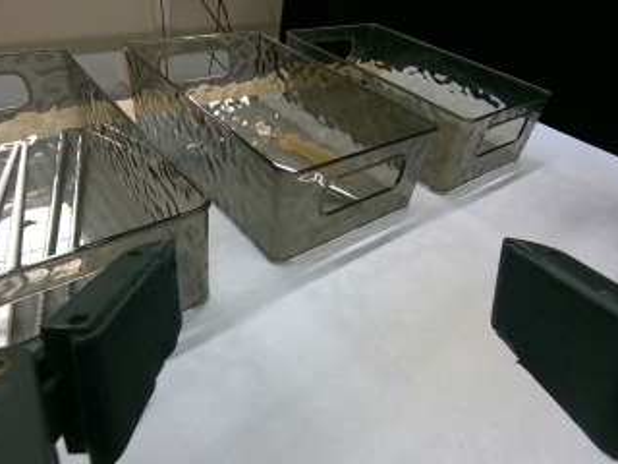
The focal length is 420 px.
Work out how far pixel (410, 234) is from the camera's viewpoint. A rough figure will do. Answer: 343mm
checking depth order, pixel (141, 132) or pixel (389, 403) nearer the camera? Answer: Pixel (389, 403)
Checking: how far is pixel (306, 254) from my camera right now? A rough figure will do. Answer: 309mm
Which is farther from the spot the photo was taken from, pixel (365, 186) or pixel (325, 350)? Answer: Pixel (365, 186)
How far back from the lens is pixel (35, 242)? A rough figure will do. Answer: 280mm
Estimate the real-world distance between pixel (35, 242) and pixel (325, 350). A rough figure will do. Answer: 207mm
